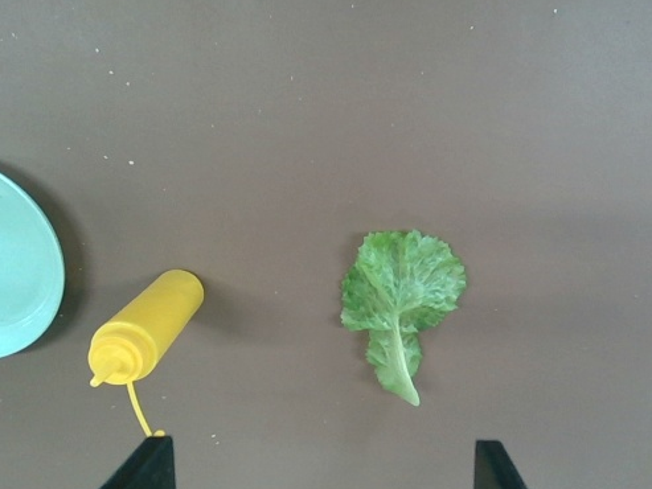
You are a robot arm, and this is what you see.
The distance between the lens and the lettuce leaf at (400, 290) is 0.480 metres.
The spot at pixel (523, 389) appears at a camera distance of 0.526 metres.
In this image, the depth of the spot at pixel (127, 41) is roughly 0.453 metres.
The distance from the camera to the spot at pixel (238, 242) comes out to 0.495 metres.
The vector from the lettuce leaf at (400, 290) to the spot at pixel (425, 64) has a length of 0.204 metres.
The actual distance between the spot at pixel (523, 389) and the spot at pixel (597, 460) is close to 0.134 metres.
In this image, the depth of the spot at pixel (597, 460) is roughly 0.547 metres.
